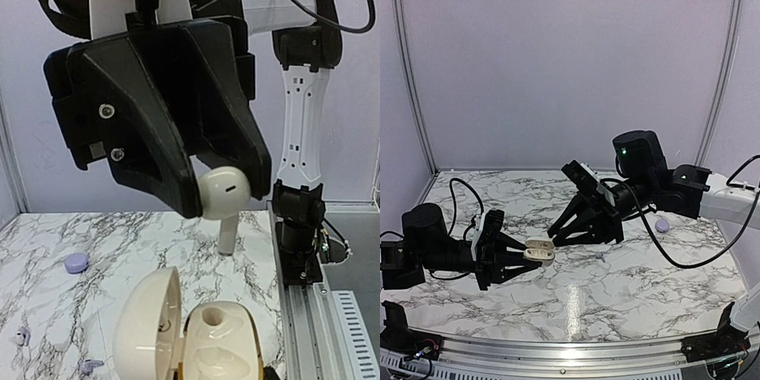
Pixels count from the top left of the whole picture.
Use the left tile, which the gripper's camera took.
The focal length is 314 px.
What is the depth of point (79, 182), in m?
0.798
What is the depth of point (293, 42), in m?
0.390
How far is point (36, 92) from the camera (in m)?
0.679
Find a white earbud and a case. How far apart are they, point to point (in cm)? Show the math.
White earbud: at (222, 193), depth ≈ 8.8 cm
Case: at (221, 362), depth ≈ 7.9 cm
Gap in the image plane ≈ 4.6 cm
Depth gap = 8.8 − 7.9 = 0.9 cm
Straight-line distance = √(gap in the image plane² + depth gap²) = √(4.6² + 0.9²) = 4.7 cm
